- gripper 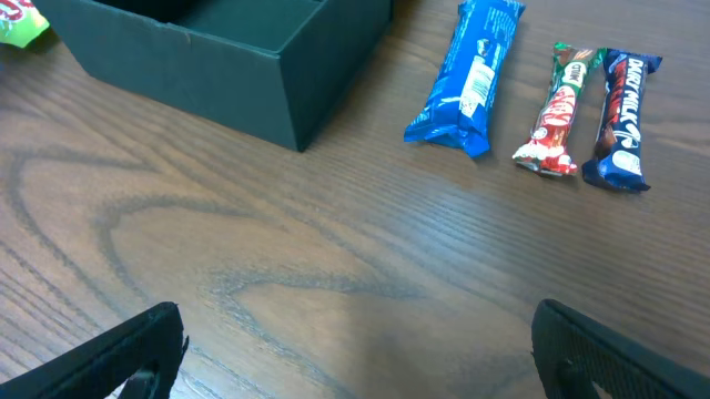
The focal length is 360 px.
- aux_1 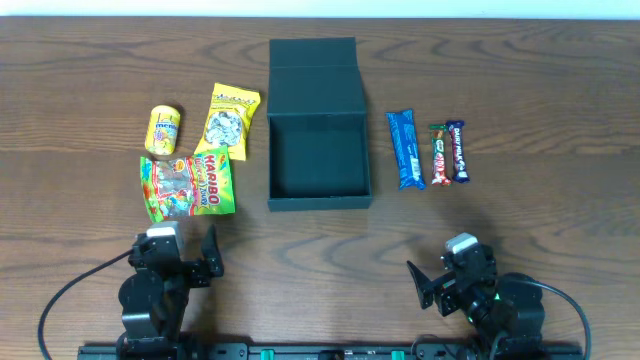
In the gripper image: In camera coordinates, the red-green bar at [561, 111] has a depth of 22.8 cm.
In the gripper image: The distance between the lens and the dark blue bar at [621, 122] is 22.2 cm.
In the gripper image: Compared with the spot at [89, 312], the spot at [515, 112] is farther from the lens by 7.6 cm.
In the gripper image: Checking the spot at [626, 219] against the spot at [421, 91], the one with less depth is the spot at [626, 219].
